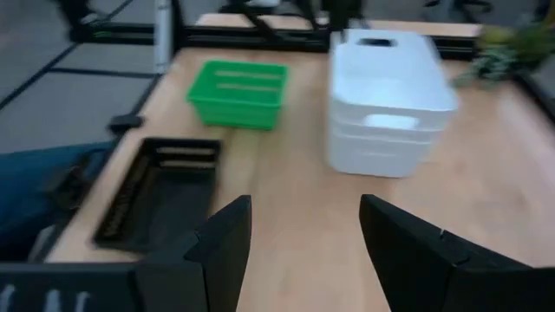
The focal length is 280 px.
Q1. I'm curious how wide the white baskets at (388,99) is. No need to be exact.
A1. about 14 centimeters

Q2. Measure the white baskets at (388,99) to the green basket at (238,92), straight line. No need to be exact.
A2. about 29 centimeters

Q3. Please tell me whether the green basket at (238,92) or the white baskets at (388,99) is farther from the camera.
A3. the green basket

